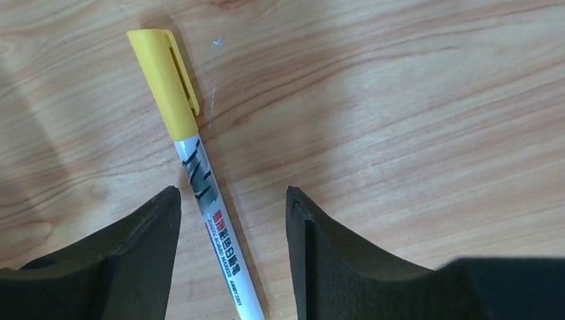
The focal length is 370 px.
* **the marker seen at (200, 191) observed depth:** 14.2 cm
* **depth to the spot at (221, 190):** 15.2 cm
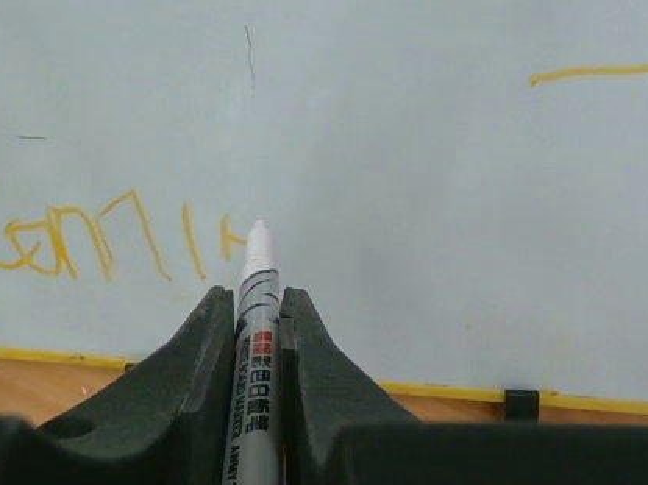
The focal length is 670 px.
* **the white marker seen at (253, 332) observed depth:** 12.8 cm
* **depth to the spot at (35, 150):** 25.0 cm
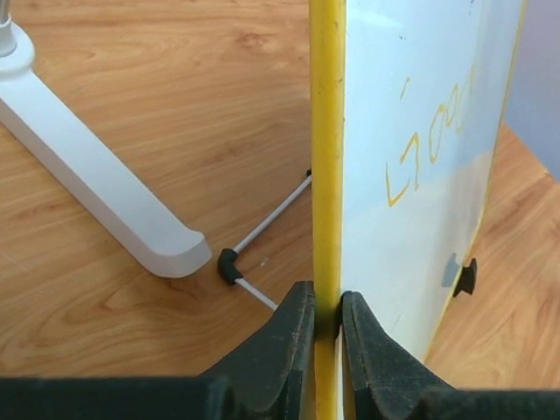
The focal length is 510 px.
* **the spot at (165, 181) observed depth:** 35.2 cm
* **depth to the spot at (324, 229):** 12.1 cm
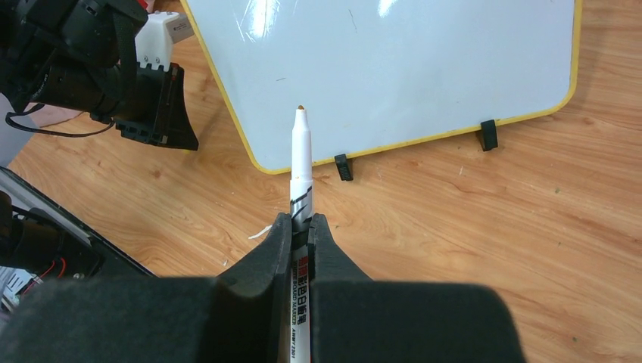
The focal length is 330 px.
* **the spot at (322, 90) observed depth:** 34.3 cm
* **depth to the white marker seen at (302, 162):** 13.3 cm
